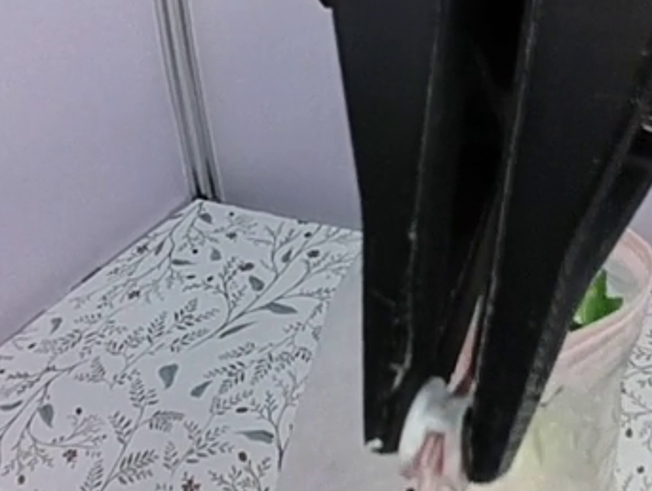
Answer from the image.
Measured from the camera, the white slider at (430,415) is 8.7 centimeters away.
Going straight from the zipper at (430,478) to the white slider at (430,415) covers 1.0 centimeters.
The distance from the camera to the zipper at (430,478) is 8.8 centimeters.
The camera is separated from pixel (559,77) by 6.9 centimeters.
A string stretched from pixel (419,206) to pixel (362,130) would measure 1.3 centimeters.
Compared with pixel (419,206), pixel (59,372) is farther from the lens by 49.9 centimeters.
Between pixel (14,206) and pixel (527,295), the one closer to the camera is pixel (527,295).
